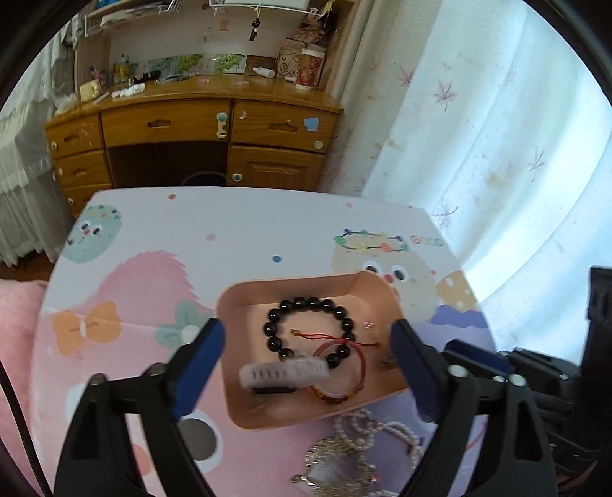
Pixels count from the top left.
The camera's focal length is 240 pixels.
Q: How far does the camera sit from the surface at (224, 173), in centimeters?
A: 87.6 cm
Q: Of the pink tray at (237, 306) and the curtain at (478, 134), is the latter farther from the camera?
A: yes
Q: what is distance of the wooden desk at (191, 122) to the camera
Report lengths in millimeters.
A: 592 mm
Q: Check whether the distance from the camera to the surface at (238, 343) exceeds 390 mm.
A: no
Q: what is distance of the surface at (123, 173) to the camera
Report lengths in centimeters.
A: 70.9 cm
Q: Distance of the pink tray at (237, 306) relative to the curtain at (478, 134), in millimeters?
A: 471 mm
